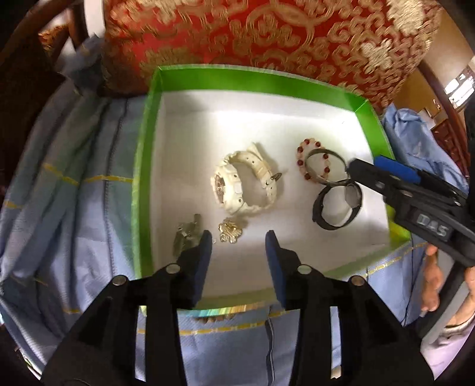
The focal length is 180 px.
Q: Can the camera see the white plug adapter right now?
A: No.
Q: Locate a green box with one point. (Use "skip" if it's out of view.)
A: x=207, y=79
